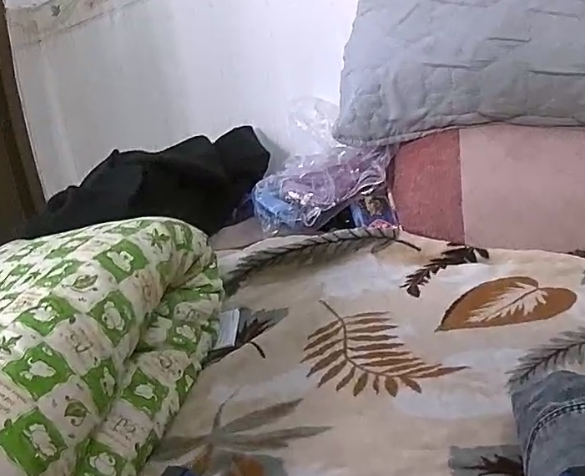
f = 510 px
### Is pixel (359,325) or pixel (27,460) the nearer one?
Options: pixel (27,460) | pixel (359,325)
pixel (27,460)

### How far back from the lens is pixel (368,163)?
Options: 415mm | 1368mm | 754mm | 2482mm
754mm

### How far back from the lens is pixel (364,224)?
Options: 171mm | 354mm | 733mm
733mm

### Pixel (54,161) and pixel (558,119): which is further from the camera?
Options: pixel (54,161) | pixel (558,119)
pixel (54,161)

